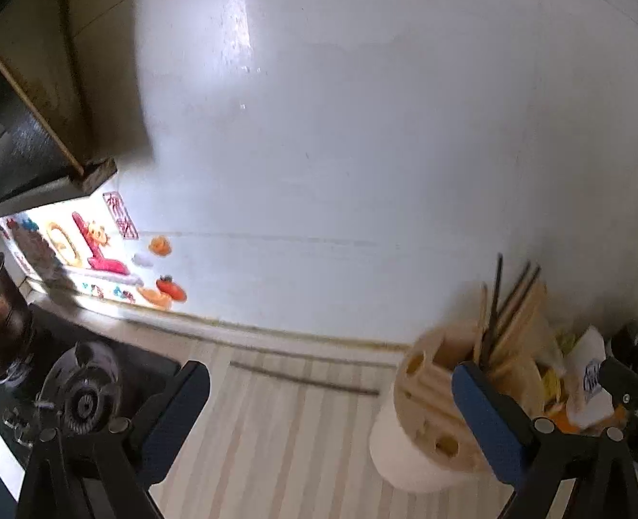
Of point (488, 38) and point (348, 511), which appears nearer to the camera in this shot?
point (488, 38)

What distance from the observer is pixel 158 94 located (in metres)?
0.223

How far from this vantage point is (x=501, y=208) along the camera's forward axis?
0.234 meters

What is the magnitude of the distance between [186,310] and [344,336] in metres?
0.266

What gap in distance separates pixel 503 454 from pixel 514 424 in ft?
0.034

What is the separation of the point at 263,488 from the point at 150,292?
35.9 centimetres

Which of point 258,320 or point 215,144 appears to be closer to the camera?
point 215,144

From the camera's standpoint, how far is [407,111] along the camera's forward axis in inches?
7.96

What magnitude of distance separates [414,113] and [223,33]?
0.556 feet

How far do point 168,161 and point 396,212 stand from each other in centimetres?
23.9

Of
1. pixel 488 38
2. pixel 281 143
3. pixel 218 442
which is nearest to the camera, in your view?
pixel 488 38

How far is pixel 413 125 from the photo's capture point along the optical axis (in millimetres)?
209

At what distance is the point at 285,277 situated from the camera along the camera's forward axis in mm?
355

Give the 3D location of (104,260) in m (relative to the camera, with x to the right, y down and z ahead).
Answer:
(-0.374, -0.003, 0.418)

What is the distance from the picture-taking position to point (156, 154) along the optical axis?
0.270m

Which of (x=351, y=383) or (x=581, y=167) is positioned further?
(x=351, y=383)

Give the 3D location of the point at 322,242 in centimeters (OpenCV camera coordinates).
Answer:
(0.3, -1.8, 30.8)

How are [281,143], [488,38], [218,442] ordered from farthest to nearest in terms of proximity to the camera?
1. [218,442]
2. [281,143]
3. [488,38]

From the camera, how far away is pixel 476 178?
8.78 inches

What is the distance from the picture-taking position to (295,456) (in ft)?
1.116

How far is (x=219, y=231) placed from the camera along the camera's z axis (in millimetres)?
327

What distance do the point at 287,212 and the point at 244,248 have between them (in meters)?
0.079

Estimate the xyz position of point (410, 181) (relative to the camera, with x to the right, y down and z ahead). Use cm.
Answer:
(7.9, -6.8, 24.2)
